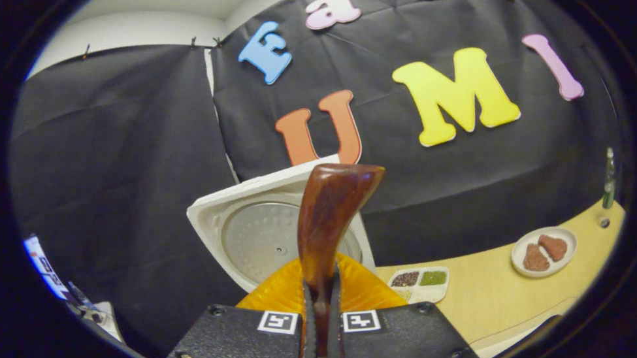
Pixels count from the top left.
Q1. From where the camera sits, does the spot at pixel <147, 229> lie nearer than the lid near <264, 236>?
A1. no

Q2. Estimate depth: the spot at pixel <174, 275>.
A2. approximately 0.575 m

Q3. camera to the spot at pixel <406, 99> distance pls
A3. approximately 0.596 m

